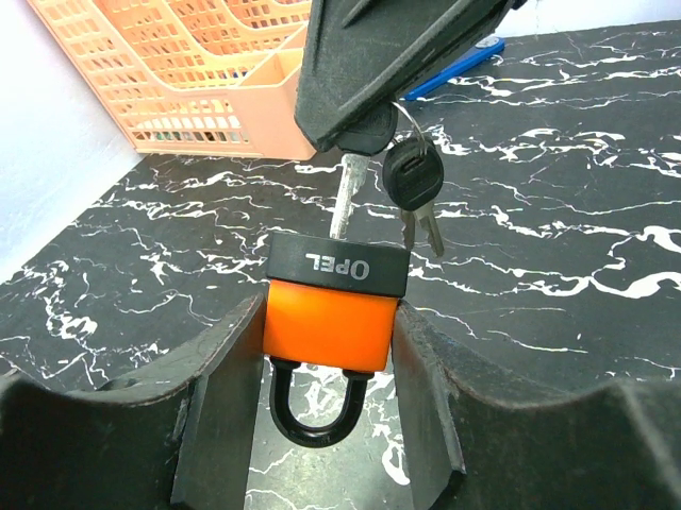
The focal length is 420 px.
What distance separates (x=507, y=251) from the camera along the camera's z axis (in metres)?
0.298

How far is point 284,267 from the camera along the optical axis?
0.129 meters

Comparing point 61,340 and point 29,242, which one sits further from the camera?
point 29,242

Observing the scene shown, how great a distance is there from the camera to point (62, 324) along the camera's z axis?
0.389 metres

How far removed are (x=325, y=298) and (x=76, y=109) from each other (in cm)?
56.9

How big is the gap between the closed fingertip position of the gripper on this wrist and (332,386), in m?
0.132

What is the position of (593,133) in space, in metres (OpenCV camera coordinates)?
(0.226, -0.108, 0.357)

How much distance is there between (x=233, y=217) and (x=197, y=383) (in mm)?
364

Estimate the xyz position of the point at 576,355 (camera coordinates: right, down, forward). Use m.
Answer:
(0.137, 0.055, 0.233)

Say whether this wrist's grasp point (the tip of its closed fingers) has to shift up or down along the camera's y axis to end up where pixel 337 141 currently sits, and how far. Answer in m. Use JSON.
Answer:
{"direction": "up", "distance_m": 0.057}

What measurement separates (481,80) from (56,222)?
1.793ft

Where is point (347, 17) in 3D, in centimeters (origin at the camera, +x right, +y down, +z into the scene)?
(0.5, -7.4, 12.8)

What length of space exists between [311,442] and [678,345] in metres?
0.209

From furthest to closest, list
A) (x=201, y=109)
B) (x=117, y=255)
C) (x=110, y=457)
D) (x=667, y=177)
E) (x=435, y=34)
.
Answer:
(x=201, y=109)
(x=117, y=255)
(x=667, y=177)
(x=435, y=34)
(x=110, y=457)

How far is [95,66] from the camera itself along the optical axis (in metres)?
0.520

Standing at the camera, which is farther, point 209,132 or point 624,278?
point 209,132

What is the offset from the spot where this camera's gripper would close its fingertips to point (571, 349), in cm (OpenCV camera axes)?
(13.9, 3.3, 8.7)

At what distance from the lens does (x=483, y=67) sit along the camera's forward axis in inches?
19.40

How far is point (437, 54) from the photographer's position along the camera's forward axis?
13.7 cm

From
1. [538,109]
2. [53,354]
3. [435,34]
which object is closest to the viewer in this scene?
[435,34]

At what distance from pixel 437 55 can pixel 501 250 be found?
0.194 metres

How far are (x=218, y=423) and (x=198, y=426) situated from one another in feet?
0.048

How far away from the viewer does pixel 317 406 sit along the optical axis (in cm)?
25.8

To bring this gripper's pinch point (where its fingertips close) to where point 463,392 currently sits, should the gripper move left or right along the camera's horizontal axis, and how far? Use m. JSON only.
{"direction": "right", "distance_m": 0.023}

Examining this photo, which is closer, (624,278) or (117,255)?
(624,278)

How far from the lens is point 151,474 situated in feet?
0.202

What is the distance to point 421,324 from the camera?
0.117 m
